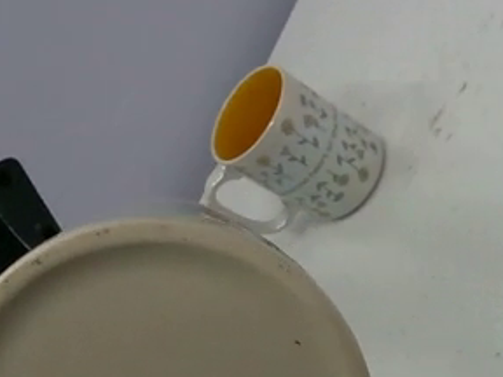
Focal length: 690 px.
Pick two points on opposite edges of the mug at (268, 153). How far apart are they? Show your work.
Actual size ≈ 13.7 cm
Edges: (216, 118), (354, 210)
Size in pixels = √((354 − 216)² + (210 − 118)²) = 166 px
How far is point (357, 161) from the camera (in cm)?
54.4
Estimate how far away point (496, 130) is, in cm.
48.2
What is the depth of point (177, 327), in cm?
11.2
